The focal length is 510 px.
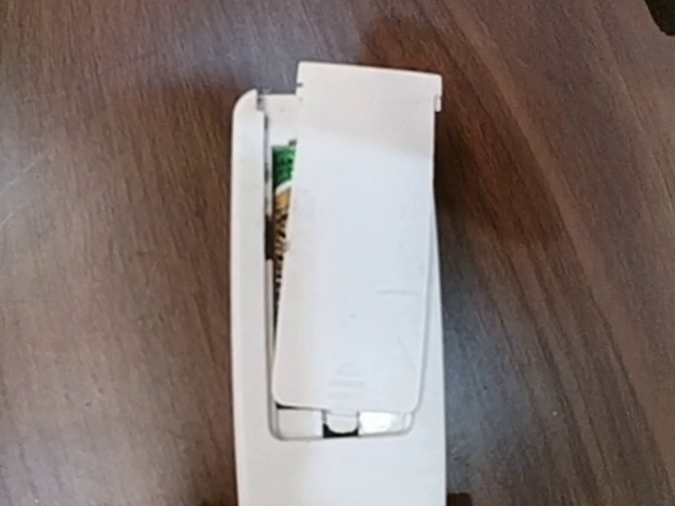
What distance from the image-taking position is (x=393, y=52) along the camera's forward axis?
11.5cm

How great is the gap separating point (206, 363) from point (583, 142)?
0.337 ft

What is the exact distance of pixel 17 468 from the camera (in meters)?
0.089

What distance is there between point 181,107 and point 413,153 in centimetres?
5.4

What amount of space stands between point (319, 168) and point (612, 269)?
76 millimetres

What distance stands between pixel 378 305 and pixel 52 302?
0.069 meters

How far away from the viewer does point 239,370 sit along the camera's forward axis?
79mm

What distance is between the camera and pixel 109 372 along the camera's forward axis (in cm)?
9.5

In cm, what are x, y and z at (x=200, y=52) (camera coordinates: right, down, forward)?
(-3.2, -4.7, 11.0)

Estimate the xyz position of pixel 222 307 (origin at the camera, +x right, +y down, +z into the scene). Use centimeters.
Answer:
(-2.3, 1.1, 10.0)

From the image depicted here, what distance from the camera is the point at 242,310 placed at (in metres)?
0.081

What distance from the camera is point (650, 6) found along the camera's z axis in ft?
0.265

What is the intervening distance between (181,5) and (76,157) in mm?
45

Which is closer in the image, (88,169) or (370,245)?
(370,245)

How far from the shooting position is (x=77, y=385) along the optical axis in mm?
94

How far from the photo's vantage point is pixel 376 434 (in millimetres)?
79

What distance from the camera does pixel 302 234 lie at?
8.2cm

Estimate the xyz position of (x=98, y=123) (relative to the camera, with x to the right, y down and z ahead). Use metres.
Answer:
(-0.054, -0.030, 0.105)

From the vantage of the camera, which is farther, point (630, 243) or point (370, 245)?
point (630, 243)

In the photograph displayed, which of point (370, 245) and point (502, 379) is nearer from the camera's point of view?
point (370, 245)

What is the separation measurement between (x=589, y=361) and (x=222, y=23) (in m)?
0.117
